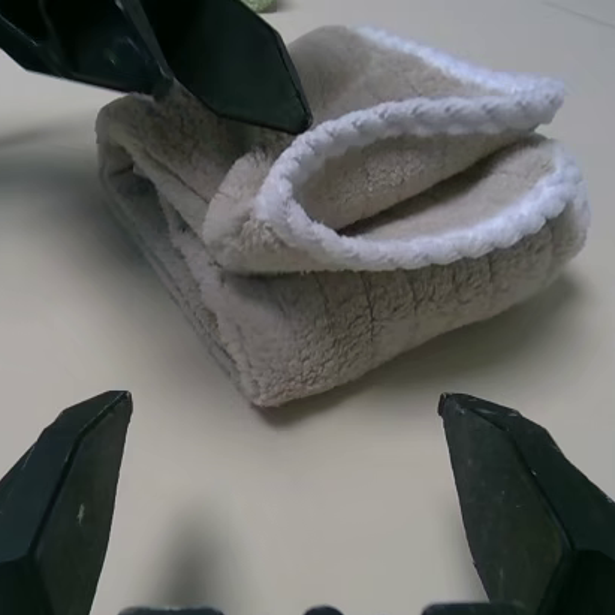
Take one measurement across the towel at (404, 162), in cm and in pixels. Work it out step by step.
Physical span ≈ 13.7 cm
Opposite edges: (157, 273), (563, 92)
Span in the image = √((563 − 157)² + (273 − 92)²) = 445 px
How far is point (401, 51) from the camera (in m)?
0.206
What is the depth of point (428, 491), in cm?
14.8
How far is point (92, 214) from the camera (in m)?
0.234
